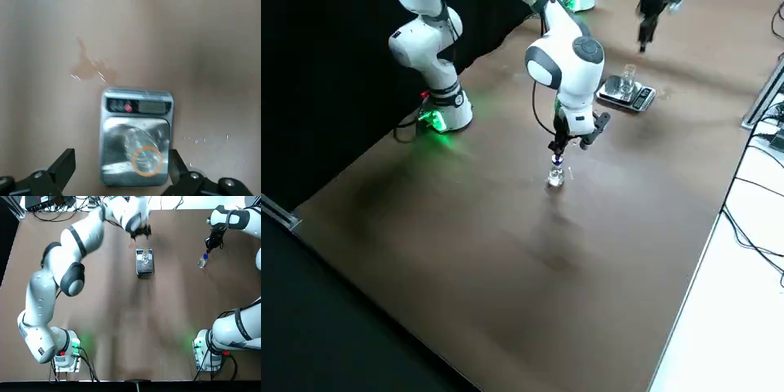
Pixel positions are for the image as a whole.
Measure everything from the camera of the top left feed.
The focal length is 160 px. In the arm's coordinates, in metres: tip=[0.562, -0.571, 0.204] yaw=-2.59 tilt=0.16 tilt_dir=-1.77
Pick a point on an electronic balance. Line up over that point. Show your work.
Electronic balance: at (138, 107)
Going straight down, the gripper lands at: (119, 123)
Offset right in the image ≈ 0.041 m
Offset up in the image ≈ 0.035 m
Image right, in the arm's axes = (cos(yaw), sin(yaw)) = (cos(-2.59), sin(-2.59)) = (-0.852, -0.524)
Image up, in the arm's axes = (-sin(yaw), cos(yaw)) = (0.524, -0.852)
Move = offset right · image right + offset up · image up = 0.041 · (-0.852, -0.524) + 0.035 · (0.524, -0.852) = (-0.017, -0.051) m
Goal = tip + move = (0.562, -0.571) + (-0.017, -0.051) = (0.545, -0.622) m
Length of the move = √((-0.017)² + (-0.051)²) = 0.054 m
Lined up to begin with (within 0.02 m)? 0.054 ≥ 0.02, so no
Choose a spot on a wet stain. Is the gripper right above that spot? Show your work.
Wet stain: at (88, 67)
Going straight down, the gripper lands at: (119, 123)
Offset right in the image ≈ -0.070 m
Offset up in the image ≈ 0.122 m
Image right, in the arm's axes = (cos(yaw), sin(yaw)) = (cos(-2.59), sin(-2.59)) = (-0.852, -0.524)
Image up, in the arm's axes = (-sin(yaw), cos(yaw)) = (0.524, -0.852)
Move = offset right · image right + offset up · image up = -0.070 · (-0.852, -0.524) + 0.122 · (0.524, -0.852) = (0.124, -0.067) m
Goal = tip + move = (0.562, -0.571) + (0.124, -0.067) = (0.686, -0.638) m
Length of the move = √(0.124² + (-0.067)²) = 0.141 m
Lined up (within 0.02 m)? 0.141 ≥ 0.02, so no
